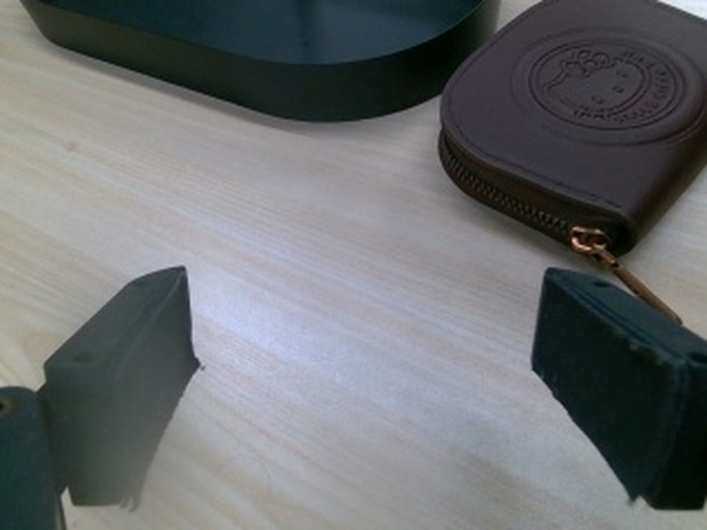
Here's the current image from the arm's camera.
**Say the depth of the brown zip pouch at <602, 104>.**
16.7 cm

**Say the depth of the surface at <498, 91>.**
17.6 cm

**Say the depth of the surface at <699, 144>.**
15.9 cm

**Say the depth of the surface at <568, 354>.**
8.9 cm

**Say the depth of the surface at <250, 316>.**
16.2 cm

**Say the depth of the surface at <451, 268>.**
16.7 cm

